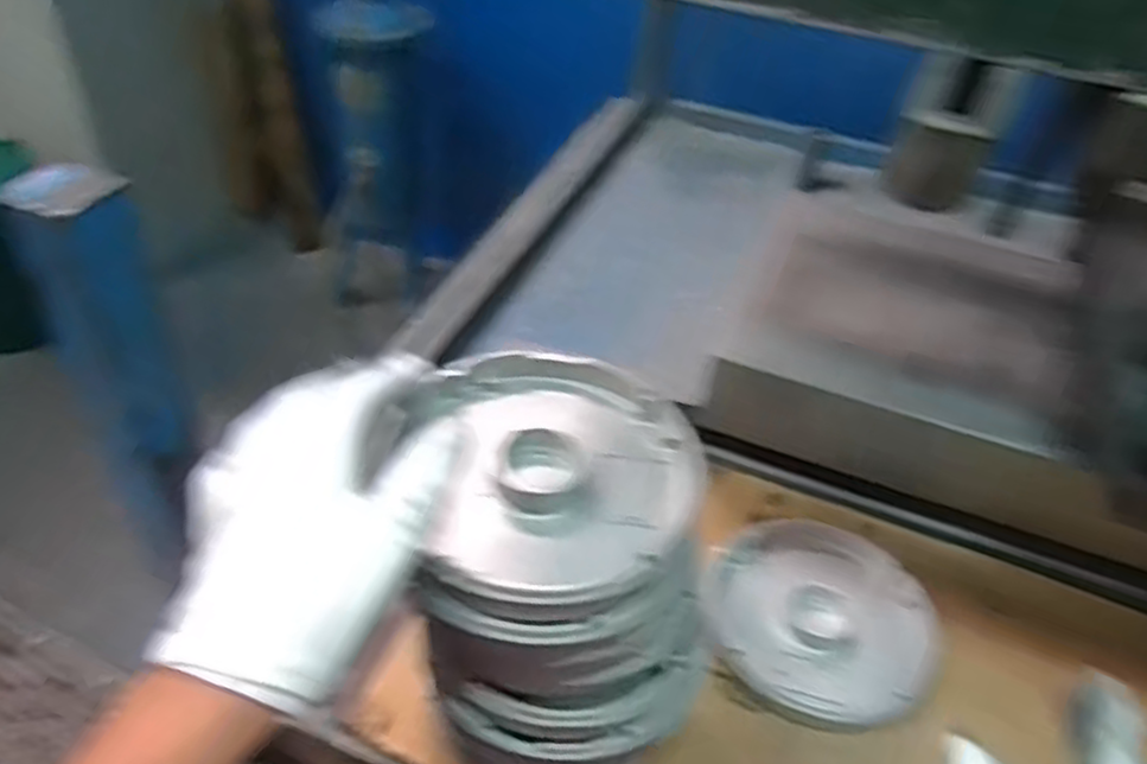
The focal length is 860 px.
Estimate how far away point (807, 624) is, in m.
0.538
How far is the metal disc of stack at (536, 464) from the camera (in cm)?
38.7
